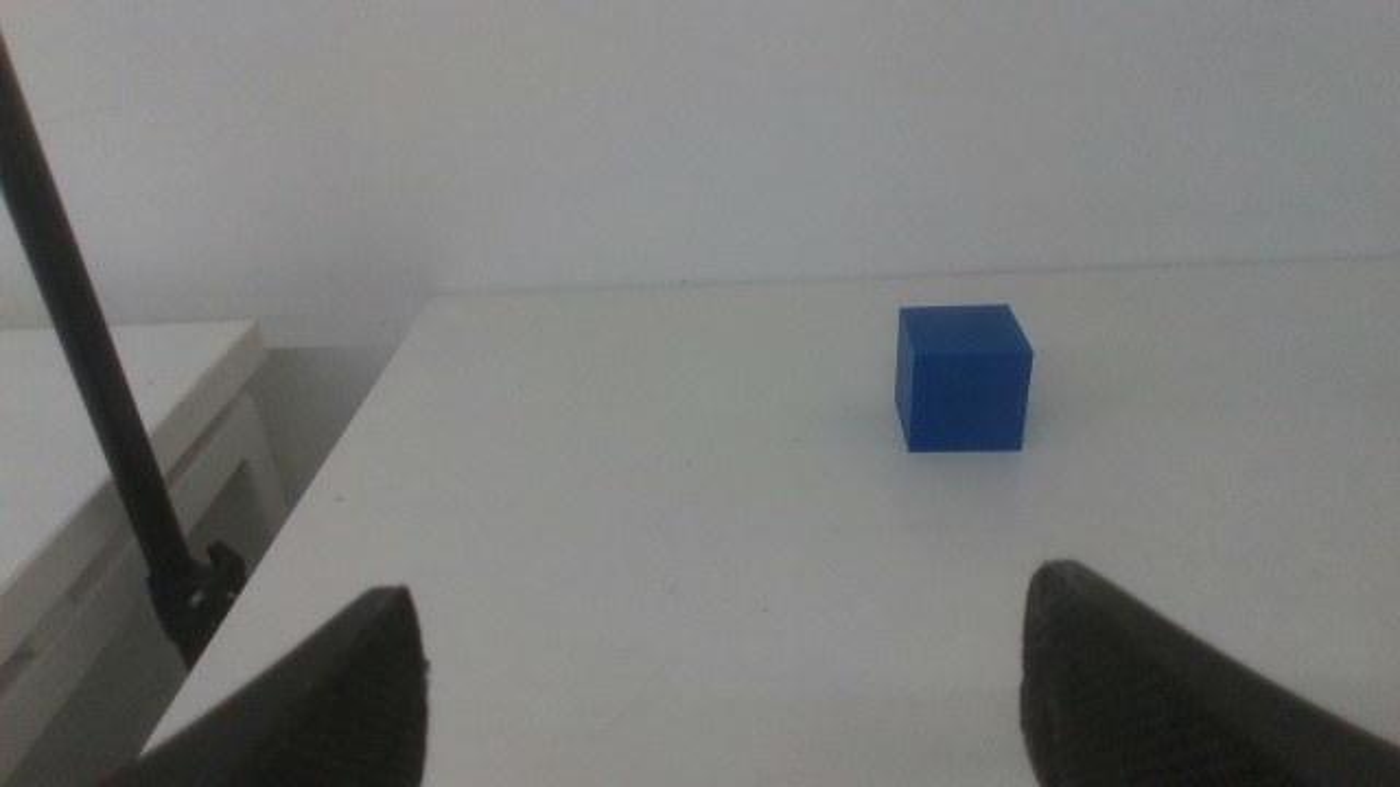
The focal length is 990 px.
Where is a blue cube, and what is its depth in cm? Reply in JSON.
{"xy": [965, 348], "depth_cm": 43.9}
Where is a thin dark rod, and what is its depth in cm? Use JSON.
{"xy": [27, 178], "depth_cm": 38.7}
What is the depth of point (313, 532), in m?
0.44
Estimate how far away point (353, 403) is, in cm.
70.1
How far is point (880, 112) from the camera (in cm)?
59.0
